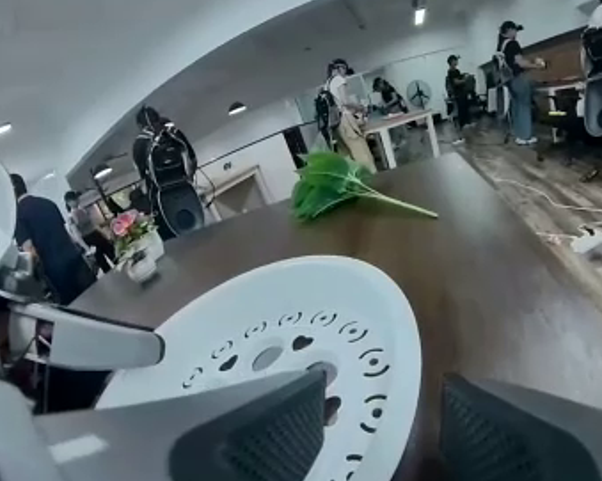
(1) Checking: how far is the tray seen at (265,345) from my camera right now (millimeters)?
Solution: About 164mm.
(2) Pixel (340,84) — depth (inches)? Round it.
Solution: About 101in.
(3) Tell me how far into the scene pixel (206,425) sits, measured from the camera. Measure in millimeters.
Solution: About 60mm.
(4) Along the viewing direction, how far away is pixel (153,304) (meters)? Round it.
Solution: About 0.42m.
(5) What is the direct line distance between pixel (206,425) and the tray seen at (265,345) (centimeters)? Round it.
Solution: About 11cm.
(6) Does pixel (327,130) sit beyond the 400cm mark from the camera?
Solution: No.
